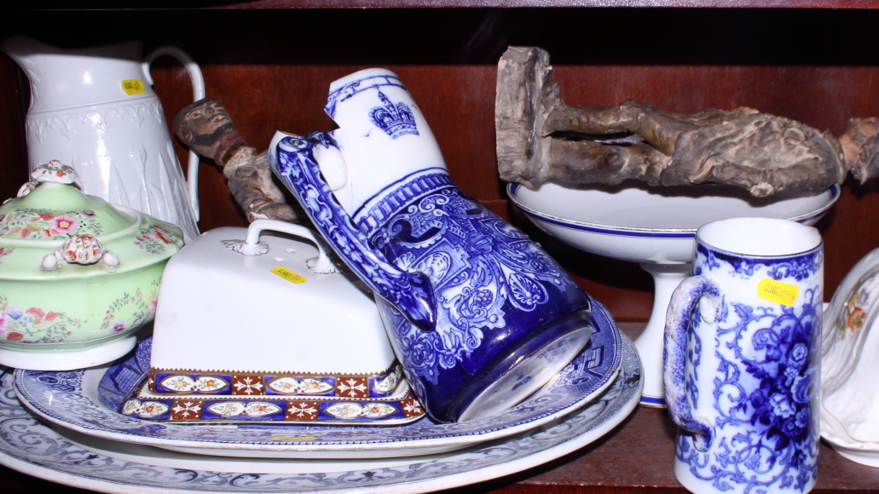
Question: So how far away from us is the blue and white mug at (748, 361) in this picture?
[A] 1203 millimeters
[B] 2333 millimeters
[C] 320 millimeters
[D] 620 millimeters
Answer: D

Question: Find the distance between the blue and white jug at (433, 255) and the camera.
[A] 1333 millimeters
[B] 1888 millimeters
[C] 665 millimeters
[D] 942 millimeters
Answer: C

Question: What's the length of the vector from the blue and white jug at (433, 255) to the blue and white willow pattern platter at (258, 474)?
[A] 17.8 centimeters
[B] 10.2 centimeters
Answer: A

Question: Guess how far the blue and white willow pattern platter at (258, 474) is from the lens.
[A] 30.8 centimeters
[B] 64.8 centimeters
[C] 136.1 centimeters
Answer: B

